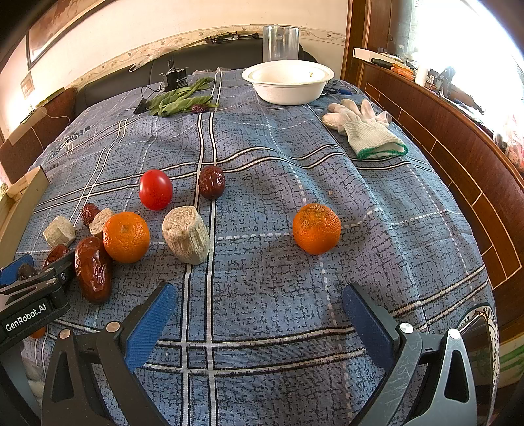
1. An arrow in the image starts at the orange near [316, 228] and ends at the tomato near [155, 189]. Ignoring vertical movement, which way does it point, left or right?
left
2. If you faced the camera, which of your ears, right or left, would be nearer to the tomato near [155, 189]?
right
